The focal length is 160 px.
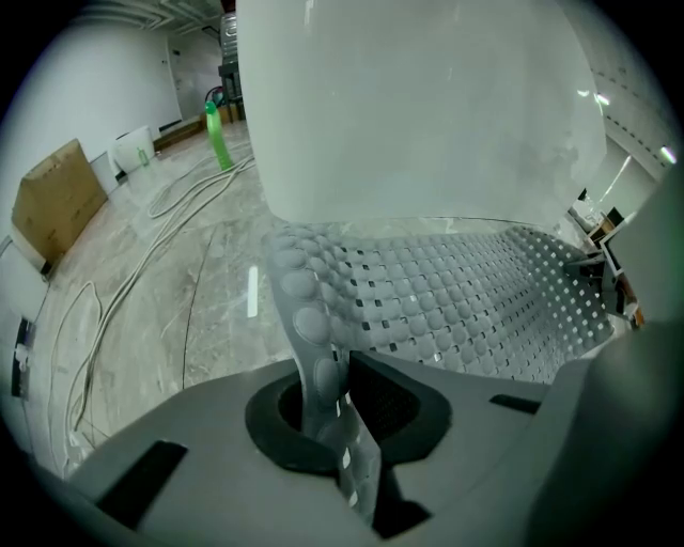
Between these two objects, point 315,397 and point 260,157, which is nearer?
point 315,397

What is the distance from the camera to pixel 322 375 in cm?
8.0

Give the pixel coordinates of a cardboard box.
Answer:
[53,204]

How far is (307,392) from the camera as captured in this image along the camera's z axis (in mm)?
73

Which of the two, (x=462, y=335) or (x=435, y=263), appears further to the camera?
(x=435, y=263)

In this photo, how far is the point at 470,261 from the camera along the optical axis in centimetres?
25.2

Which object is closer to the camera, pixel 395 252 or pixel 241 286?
pixel 241 286

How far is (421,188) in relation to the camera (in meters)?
0.258

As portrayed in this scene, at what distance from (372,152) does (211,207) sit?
0.358 metres

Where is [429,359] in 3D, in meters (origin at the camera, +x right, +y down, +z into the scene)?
(0.099, 0.100, 0.159)

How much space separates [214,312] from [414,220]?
37.1 cm

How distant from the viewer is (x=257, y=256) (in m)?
0.226

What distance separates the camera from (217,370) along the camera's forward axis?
0.137m

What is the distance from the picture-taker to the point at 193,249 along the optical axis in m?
0.227

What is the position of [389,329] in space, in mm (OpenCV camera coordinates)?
(54, 67, 177)

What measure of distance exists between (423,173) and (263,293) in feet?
1.033

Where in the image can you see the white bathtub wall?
[417,108]

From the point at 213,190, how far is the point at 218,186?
0.075ft

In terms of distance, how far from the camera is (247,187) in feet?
1.123
